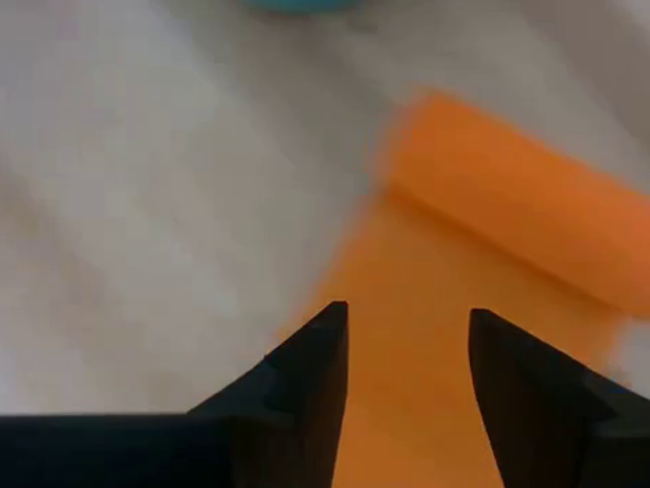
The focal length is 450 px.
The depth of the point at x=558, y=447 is 0.063 m.
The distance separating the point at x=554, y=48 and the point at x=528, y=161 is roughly 0.055 m.
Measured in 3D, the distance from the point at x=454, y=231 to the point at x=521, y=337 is 0.078 m.
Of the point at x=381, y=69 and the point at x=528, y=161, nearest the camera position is the point at x=528, y=161.
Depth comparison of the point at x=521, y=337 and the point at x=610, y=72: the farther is the point at x=610, y=72.
